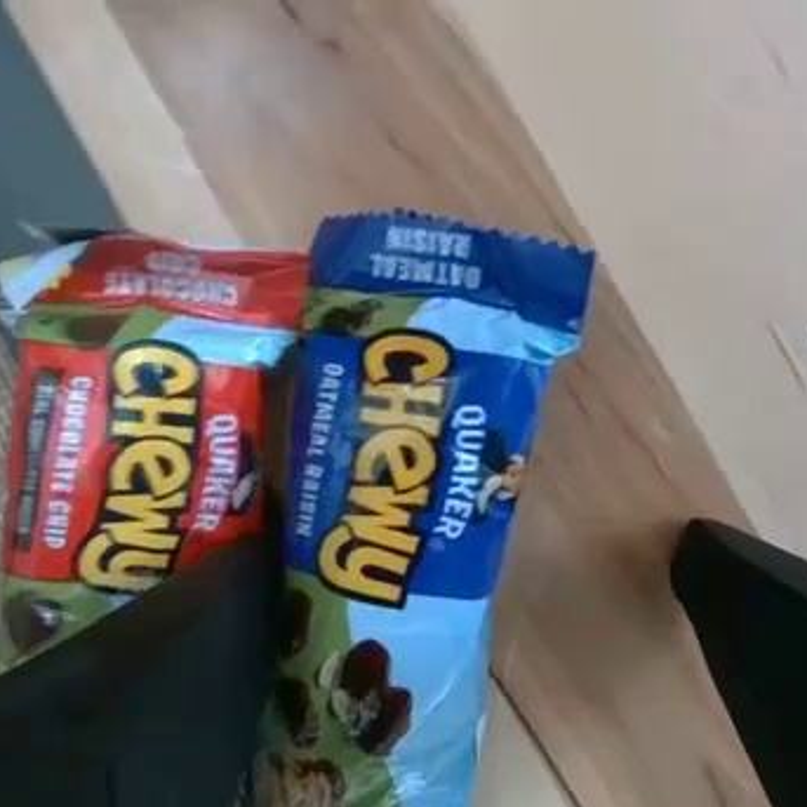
Aligning with the blue-wrapped bar located at (x=396, y=509). Lateral correction? Vertical correction? Reply in plain English. 13mm to the left and 18mm up.
How do I reposition the tool tip sideways and up or down so it's aimed at the red-wrapped bar located at (x=125, y=448)? Reply in plain English. Move 43mm to the left and 24mm up to align with the red-wrapped bar located at (x=125, y=448).
Can you tell how far the red-wrapped bar located at (x=125, y=448) is from the camera? Reply in plain English. It's roughly 84mm from the lens.
depth of the blue-wrapped bar located at (x=396, y=509)
Reply in plain English. It's about 84mm away.
